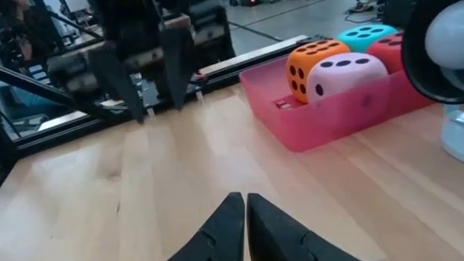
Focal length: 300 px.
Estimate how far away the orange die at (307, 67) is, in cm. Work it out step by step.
True size: about 9.2 cm
Opposite edges: (291, 87), (330, 40)
Size in the image = sqrt((330 - 291)^2 + (87 - 40)^2) = 61 px
Depth = focal length * true size / size in the image = 300 * 9.2 / 61 = 45.2 cm
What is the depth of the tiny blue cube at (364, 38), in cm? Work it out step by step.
True size: about 7.6 cm
Opposite edges: (347, 44), (394, 28)
Size in the image = sqrt((394 - 347)^2 + (44 - 28)^2) = 50 px
Depth = focal length * true size / size in the image = 300 * 7.6 / 50 = 45.6 cm
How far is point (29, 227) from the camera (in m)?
0.406
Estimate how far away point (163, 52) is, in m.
0.299
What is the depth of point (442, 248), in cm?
23.8
